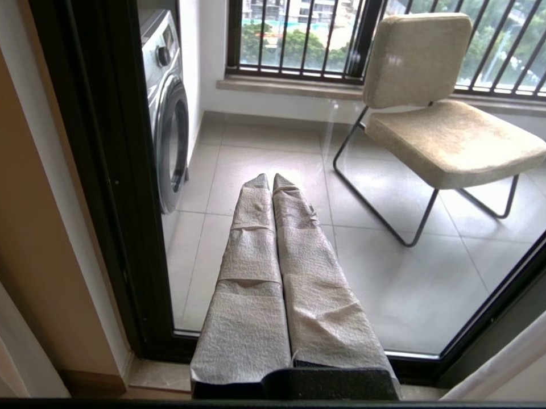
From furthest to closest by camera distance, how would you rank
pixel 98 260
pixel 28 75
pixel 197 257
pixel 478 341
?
pixel 197 257, pixel 478 341, pixel 98 260, pixel 28 75

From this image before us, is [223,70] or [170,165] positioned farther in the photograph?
[223,70]

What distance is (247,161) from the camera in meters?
1.947

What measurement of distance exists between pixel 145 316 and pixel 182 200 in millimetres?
735

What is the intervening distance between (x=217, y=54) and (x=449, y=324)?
164.3cm

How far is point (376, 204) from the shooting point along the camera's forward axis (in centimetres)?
182.1

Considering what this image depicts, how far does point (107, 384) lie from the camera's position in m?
1.022

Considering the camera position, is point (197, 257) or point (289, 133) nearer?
point (197, 257)

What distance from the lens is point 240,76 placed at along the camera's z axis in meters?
2.093

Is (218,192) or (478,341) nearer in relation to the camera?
(478,341)

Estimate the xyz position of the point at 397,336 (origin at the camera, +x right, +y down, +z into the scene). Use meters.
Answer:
(0.431, 0.462, 1.324)

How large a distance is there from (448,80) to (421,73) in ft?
0.631

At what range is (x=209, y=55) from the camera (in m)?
1.957

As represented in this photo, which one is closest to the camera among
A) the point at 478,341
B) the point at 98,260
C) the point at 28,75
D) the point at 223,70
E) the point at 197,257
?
the point at 28,75

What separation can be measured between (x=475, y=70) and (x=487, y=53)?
0.098m

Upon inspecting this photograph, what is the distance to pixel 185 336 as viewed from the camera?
3.706ft

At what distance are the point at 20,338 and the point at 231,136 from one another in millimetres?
1536

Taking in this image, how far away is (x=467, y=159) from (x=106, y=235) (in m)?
1.348

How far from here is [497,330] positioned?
97.2 cm

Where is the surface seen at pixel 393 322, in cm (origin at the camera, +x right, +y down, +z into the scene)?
(43.3, 42.9, 137.5)

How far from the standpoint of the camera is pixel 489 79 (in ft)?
7.179

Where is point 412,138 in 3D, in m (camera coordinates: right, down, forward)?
(0.565, -0.264, 1.578)

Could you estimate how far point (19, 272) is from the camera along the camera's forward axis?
2.233 ft
